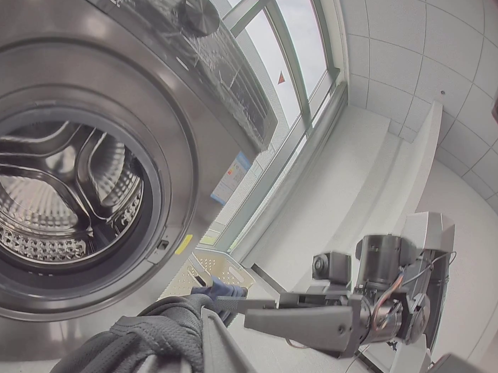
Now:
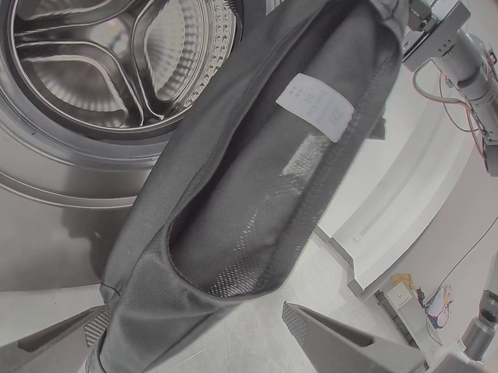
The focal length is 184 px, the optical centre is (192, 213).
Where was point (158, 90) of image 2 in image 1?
[102, 199]
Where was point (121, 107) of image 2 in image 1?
[72, 214]
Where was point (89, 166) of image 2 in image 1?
[38, 299]
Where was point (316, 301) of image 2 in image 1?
[267, 362]
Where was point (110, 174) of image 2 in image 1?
[52, 302]
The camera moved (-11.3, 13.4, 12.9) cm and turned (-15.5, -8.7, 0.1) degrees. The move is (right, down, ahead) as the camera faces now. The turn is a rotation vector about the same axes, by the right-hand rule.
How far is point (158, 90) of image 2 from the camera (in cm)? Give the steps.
Match in image 1: (102, 199)
Lens distortion: too large to triangulate
Depth ≈ 44.0 cm
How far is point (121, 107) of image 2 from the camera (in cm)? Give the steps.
Match in image 1: (72, 214)
Lens distortion: too large to triangulate
Depth ≈ 42.2 cm
